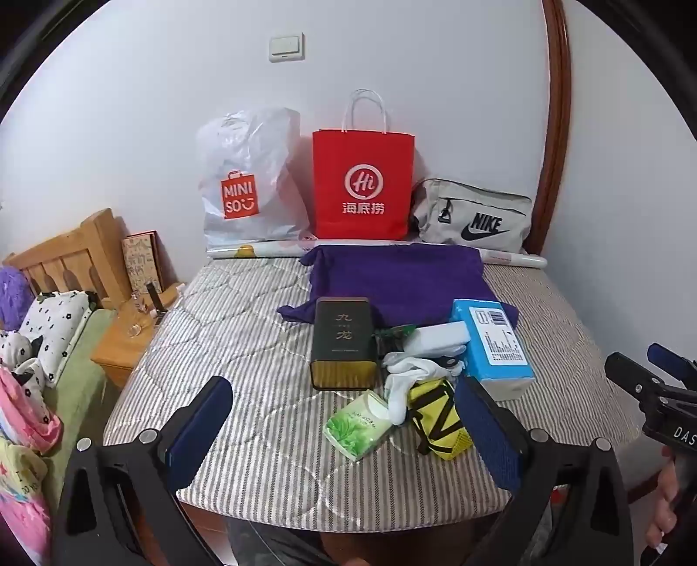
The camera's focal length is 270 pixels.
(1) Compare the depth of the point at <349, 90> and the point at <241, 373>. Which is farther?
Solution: The point at <349, 90>.
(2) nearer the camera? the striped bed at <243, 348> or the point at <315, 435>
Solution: The point at <315, 435>.
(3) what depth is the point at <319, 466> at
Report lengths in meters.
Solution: About 0.254 metres.
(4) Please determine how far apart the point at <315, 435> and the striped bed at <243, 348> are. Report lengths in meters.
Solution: About 0.178 metres.
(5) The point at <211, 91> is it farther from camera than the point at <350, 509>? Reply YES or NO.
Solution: YES.
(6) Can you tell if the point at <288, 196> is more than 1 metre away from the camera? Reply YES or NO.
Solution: NO.
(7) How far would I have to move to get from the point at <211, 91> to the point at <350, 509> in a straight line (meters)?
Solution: About 0.887 metres.
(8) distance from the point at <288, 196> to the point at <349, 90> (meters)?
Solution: About 0.324 metres.
